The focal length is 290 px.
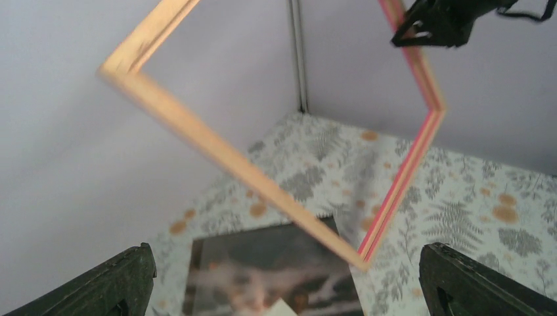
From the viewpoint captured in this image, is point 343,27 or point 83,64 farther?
point 343,27

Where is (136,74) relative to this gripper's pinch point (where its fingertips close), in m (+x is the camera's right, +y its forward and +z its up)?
(-0.112, 0.123, 0.099)

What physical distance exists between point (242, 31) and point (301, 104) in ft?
1.163

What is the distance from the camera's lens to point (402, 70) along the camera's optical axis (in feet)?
2.299

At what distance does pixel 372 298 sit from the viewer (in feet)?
1.501

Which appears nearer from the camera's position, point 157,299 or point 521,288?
point 521,288

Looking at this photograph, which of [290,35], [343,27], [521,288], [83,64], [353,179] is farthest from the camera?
[290,35]

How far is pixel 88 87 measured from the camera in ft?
1.403

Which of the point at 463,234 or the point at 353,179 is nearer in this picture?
the point at 463,234

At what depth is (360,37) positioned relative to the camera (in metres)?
0.713

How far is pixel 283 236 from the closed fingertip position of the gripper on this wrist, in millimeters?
491

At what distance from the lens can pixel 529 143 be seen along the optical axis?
0.631 metres

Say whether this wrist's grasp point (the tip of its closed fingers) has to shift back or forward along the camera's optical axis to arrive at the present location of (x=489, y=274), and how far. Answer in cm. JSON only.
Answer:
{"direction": "back", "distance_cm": 2.8}

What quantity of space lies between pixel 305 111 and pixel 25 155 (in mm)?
725

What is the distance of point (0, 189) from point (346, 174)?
2.006 ft

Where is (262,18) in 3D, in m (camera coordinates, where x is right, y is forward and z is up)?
(-0.042, 0.687, 0.335)

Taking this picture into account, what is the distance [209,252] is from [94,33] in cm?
42.1

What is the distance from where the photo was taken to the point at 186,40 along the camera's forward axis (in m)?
0.537

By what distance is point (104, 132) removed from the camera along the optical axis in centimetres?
46.8

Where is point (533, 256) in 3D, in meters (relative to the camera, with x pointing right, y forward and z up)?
(0.426, 0.472, -0.166)

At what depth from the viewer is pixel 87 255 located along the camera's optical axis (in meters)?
0.510

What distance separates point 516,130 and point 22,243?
0.960 meters

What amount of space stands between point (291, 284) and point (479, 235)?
35.4 centimetres

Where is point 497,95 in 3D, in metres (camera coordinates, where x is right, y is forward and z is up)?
(0.476, 0.614, 0.135)

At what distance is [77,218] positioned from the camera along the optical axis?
477 mm

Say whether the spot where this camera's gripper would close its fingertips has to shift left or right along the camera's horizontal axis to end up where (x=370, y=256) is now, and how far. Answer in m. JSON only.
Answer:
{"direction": "right", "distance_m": 0.135}

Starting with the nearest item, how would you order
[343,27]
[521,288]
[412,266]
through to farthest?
[521,288], [412,266], [343,27]
